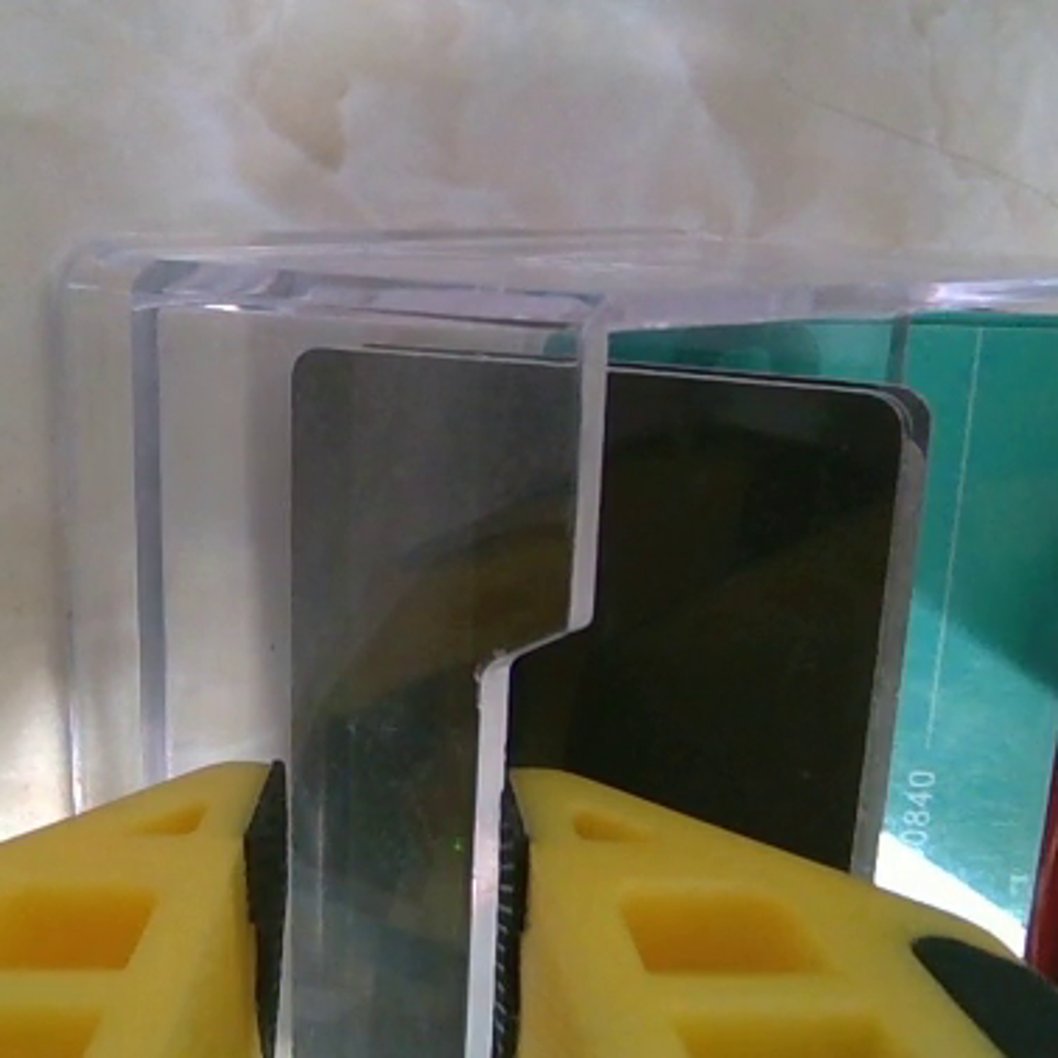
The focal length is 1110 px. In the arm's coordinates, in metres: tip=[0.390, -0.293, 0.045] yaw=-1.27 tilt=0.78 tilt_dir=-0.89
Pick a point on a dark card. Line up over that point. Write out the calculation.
Dark card: pixel (734, 608)
Where the gripper would land: (388, 819)
Gap right in the picture: about 0.023 m
Gap up in the picture: about 0.019 m
Picture right, in the arm's axes = (cos(yaw), sin(yaw)) = (cos(-1.27), sin(-1.27)) = (0.296, -0.955)
Picture up, in the arm's axes = (-sin(yaw), cos(yaw)) = (0.955, 0.296)
Move = gap right * picture right + gap up * picture up = 0.023 * (0.296, -0.955) + 0.019 * (0.955, 0.296) = (0.025, -0.016) m
Target = tip + move = (0.390, -0.293) + (0.025, -0.016) = (0.415, -0.309) m
Length of the move = sqrt(0.025^2 + (-0.016)^2) = 0.030 m
Lined up to begin with (within 0.02 m)? 0.030 >= 0.02, so no
